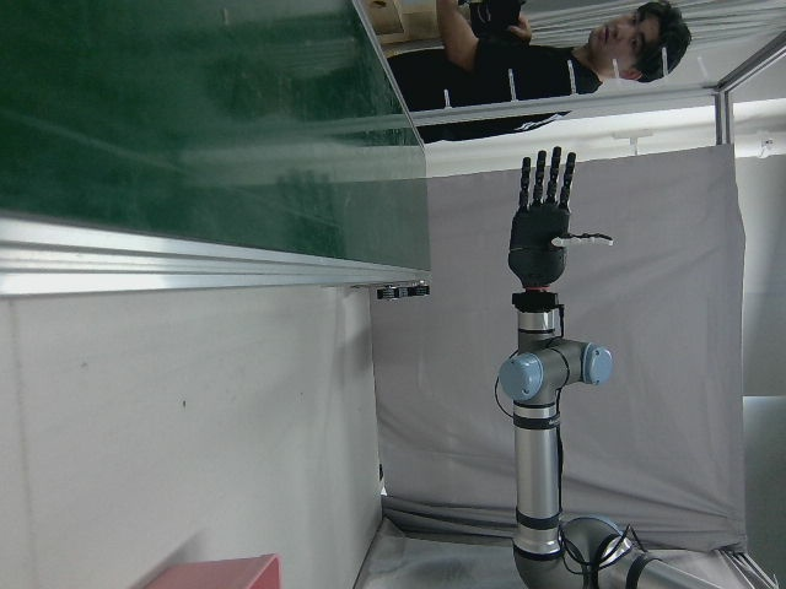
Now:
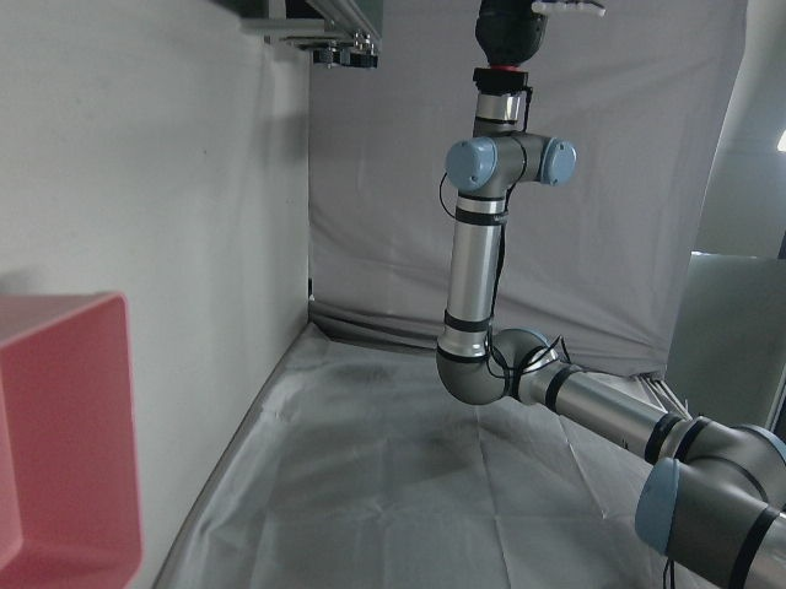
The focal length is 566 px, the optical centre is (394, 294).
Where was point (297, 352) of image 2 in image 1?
[377, 554]
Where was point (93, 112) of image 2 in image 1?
[235, 395]
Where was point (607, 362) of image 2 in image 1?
[684, 537]
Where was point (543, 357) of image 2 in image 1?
[617, 548]
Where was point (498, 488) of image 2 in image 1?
out of view
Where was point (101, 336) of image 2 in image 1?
out of view
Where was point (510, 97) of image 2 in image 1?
[545, 313]
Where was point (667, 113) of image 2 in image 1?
[689, 297]
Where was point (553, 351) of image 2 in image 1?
[626, 540]
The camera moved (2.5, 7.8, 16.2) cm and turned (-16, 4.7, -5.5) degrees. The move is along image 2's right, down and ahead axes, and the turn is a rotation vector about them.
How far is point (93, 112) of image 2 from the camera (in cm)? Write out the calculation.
In image 1: (235, 395)
Lens distortion: small
Corrected for the turn = (235, 395) rotated by (16, -4.7, 5.5) degrees = (183, 218)
Disparity in y = 218 - 112 = 106 px
Pixels from centre = 218 - 294 = -76 px
Depth = (focal length × move down - pixels from centre × move ahead) / disparity = (566 × 7.8 - (-76) × 16.2) / 106 = (4414.8 - (-1231.2)) / 106 = 5646 / 106 = 53.3 cm
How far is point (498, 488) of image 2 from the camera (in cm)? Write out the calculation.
In image 1: out of view, so can't triangulate
Depth by eye ≈ 99.5 cm
